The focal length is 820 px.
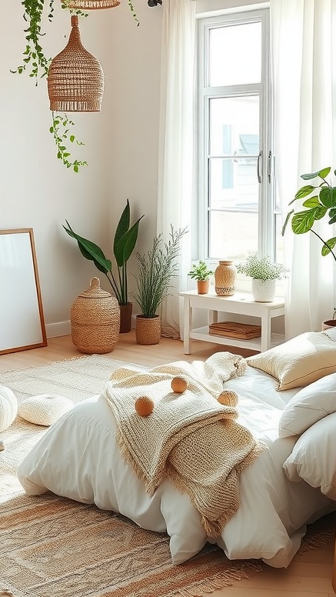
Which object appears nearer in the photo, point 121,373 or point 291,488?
point 291,488

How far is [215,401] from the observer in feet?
10.2

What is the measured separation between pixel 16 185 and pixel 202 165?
1.40 metres

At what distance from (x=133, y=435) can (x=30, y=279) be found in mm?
3311

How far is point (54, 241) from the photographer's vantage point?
641cm

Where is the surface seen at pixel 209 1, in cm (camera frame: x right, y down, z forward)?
(30, -214, 588)

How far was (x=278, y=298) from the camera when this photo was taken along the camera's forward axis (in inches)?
221

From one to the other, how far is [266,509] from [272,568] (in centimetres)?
22

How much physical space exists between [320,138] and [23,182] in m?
2.27

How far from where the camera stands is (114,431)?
122 inches

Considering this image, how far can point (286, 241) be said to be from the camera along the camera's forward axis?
5.43 m

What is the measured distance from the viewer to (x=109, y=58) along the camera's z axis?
667 centimetres

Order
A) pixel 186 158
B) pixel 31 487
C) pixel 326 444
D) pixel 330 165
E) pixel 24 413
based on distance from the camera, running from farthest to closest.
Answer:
pixel 186 158 > pixel 330 165 > pixel 24 413 > pixel 31 487 > pixel 326 444

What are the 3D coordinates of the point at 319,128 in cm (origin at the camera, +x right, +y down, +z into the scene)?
(95, -107, 514)

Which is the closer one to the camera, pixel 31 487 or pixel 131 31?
pixel 31 487

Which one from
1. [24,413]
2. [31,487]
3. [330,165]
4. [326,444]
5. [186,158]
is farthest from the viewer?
[186,158]

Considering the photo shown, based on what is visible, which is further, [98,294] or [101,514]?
[98,294]

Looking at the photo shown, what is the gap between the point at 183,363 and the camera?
3.63 m

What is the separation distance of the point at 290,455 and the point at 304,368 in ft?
2.06

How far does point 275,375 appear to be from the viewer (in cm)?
363

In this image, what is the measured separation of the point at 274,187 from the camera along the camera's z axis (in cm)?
572

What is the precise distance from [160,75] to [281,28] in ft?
4.21

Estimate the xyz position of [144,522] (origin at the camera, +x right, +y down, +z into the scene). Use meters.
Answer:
(-0.08, 0.81, 2.99)
